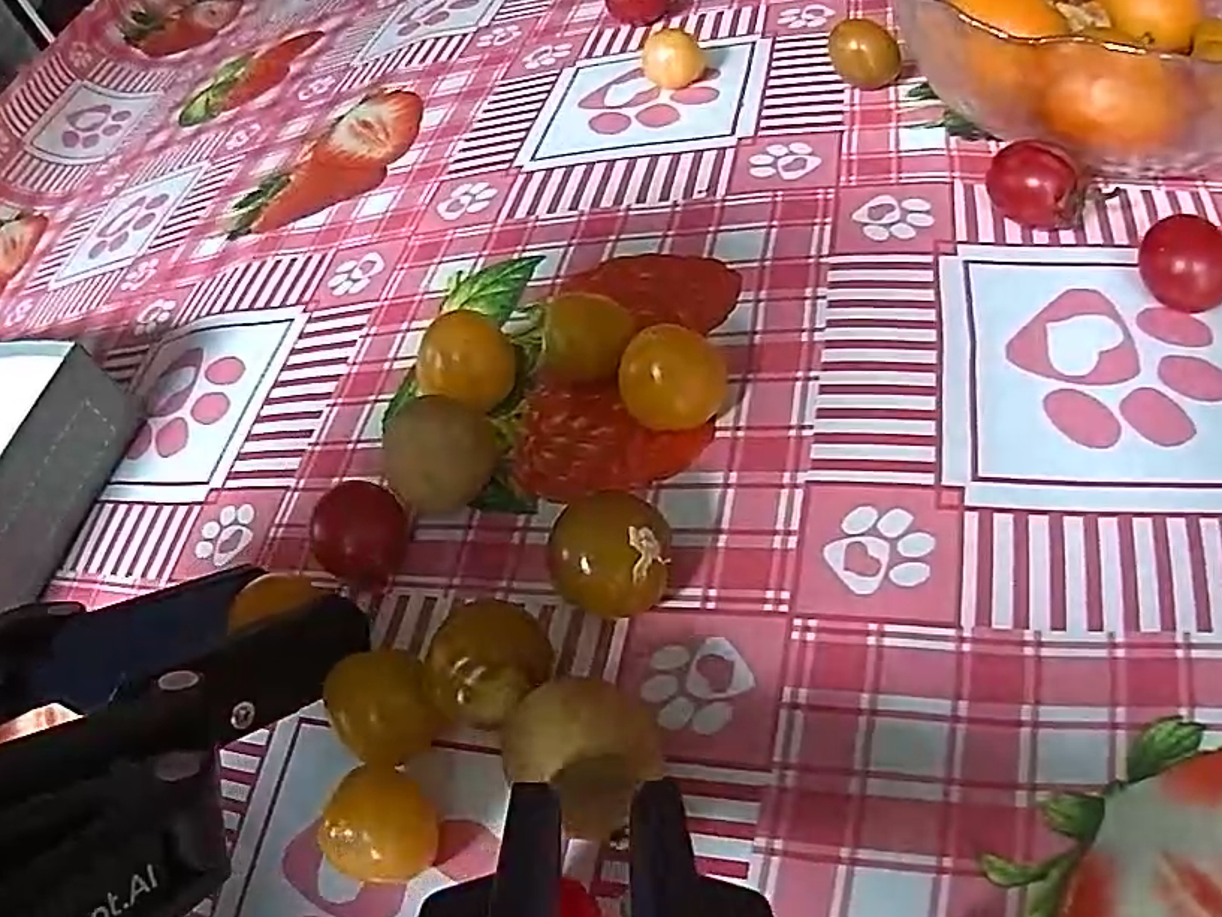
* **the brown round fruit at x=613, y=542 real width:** 21 millimeters
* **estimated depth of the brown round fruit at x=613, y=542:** 155 millimeters
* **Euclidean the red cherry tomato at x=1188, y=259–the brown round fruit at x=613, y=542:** 129 millimeters
